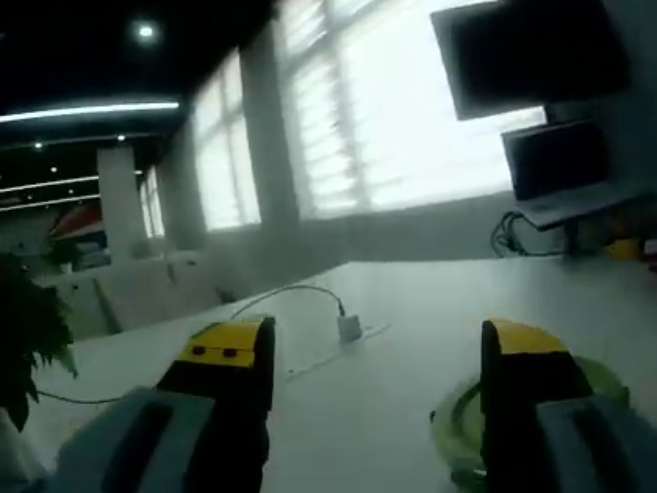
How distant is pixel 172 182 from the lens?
202.86 inches

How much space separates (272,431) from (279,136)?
2.341m

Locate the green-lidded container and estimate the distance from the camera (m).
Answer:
[463, 424], 0.238 m

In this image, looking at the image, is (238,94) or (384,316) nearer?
(384,316)

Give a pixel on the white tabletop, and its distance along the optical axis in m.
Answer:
[377,354], 0.553 m

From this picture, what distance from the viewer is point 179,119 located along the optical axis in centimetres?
443.0

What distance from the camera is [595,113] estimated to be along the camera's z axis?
0.804 m

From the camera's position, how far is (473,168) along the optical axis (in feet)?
4.403

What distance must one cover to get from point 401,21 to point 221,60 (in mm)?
2475

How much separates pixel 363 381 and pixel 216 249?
382.7cm

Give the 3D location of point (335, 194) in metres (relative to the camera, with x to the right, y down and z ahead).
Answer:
(0.044, -0.329, 2.095)

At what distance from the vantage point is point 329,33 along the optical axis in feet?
5.907

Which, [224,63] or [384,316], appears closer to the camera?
[384,316]

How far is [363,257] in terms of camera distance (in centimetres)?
203.1

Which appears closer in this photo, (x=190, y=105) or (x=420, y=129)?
(x=420, y=129)

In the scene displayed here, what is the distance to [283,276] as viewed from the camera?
2826 millimetres

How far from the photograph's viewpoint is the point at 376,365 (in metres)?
0.518

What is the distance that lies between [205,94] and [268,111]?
1.651m

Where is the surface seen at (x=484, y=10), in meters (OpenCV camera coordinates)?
(0.455, -0.692, 0.717)
